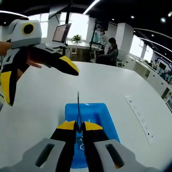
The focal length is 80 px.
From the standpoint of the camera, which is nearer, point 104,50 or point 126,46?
point 104,50

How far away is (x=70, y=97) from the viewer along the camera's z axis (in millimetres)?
287

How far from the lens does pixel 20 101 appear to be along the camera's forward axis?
20.5 cm

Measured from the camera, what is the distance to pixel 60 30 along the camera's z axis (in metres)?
0.639

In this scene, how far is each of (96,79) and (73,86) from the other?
0.163 metres

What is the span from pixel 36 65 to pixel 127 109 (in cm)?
39.1

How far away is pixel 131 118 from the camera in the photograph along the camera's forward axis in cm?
25.4

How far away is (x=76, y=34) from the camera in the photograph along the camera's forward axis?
3.381 meters

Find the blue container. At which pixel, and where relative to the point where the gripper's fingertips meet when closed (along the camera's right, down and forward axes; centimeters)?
[94,113], offset (3.4, 2.5, 11.4)

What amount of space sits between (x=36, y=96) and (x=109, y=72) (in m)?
0.524

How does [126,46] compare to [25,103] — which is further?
[126,46]

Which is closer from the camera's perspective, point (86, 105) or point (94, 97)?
point (86, 105)

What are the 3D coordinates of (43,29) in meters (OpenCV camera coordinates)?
(-2.198, -3.127, 2.751)

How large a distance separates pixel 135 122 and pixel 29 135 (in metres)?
0.381

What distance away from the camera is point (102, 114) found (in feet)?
0.726

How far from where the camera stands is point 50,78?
36.3 cm

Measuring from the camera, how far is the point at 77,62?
24.54 inches

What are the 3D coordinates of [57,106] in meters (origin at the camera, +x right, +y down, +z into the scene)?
(-0.098, 0.072, 0.239)
